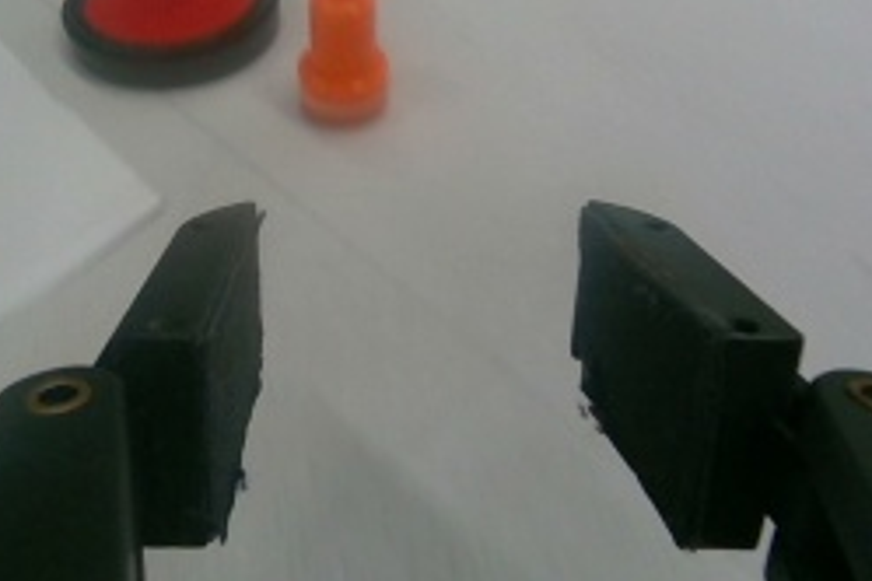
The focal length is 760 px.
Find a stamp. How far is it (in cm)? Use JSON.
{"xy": [341, 50], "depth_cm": 21.3}
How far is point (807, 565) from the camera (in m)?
0.065
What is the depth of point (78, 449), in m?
0.060
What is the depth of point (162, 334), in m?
0.072
